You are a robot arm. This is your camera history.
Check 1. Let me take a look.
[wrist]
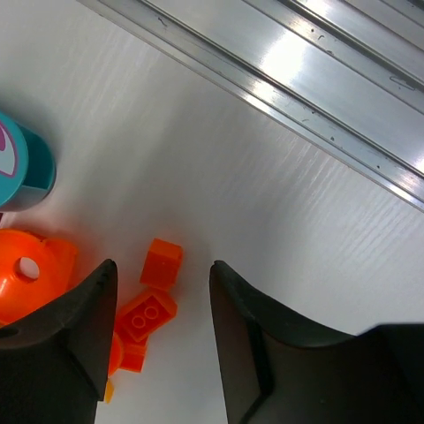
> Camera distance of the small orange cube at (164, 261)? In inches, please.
5.9 inches
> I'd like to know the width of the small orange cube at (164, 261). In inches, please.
0.6 inches
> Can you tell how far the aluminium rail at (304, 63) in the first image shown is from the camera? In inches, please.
5.8 inches
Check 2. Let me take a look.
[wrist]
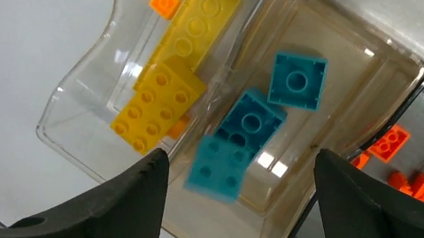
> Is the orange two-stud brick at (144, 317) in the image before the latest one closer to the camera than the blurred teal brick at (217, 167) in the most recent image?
yes
